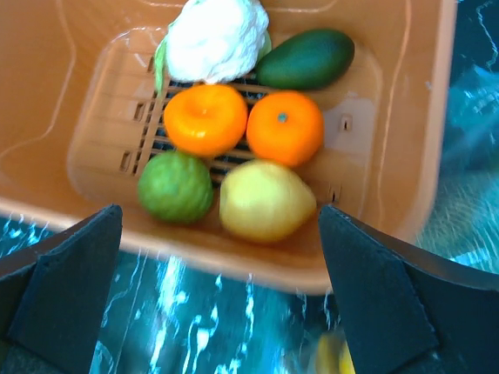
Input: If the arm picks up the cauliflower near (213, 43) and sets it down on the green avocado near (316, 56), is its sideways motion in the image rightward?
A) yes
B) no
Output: A) yes
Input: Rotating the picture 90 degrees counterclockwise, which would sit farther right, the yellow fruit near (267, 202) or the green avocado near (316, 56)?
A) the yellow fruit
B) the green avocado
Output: A) the yellow fruit
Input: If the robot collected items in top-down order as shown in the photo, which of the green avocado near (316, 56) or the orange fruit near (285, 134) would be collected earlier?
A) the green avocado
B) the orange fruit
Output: A) the green avocado
